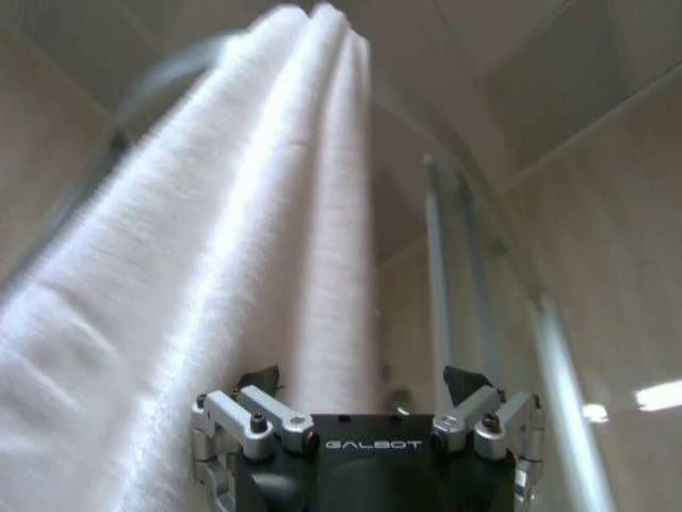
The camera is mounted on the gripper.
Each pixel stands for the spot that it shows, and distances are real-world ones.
How distant is the point at 632,67 from the point at 302,108? Reply in plain English. Answer: Just about 992 mm.
Could you estimate how far the point at 302,108 is from the camera? Reply in plain English. Answer: About 302 mm.
What's the spatial distance between the point at 593,242 and the point at 3,228? Reply in plain English. Answer: ~1398 mm
Estimate depth: the point at 632,67. Reply in plain English. Answer: Its depth is about 876 mm.
